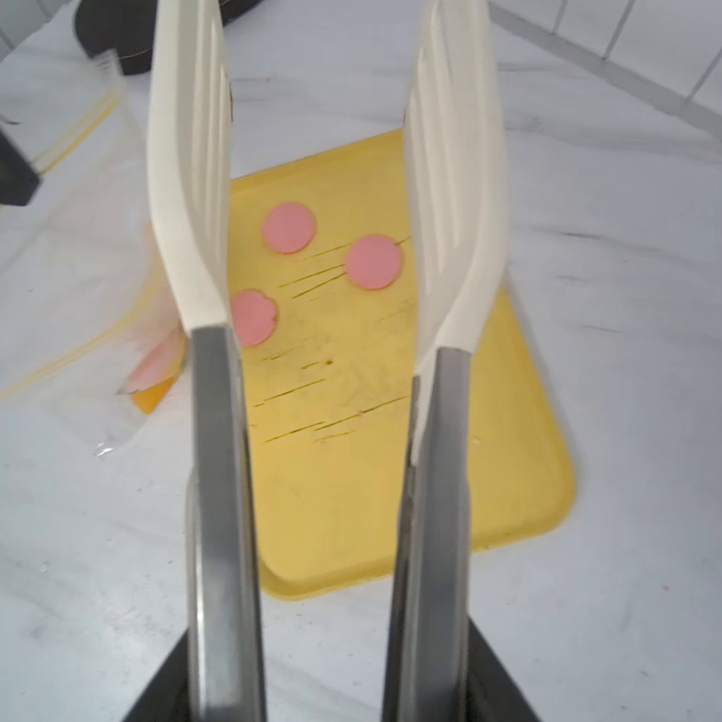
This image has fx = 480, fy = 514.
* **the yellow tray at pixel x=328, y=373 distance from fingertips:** 25.8 cm.
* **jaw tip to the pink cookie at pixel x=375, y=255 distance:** 30.8 cm.
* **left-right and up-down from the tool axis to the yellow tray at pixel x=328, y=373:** 0.5 cm to the left; 7.6 cm down.
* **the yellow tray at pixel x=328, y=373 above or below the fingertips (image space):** Above.
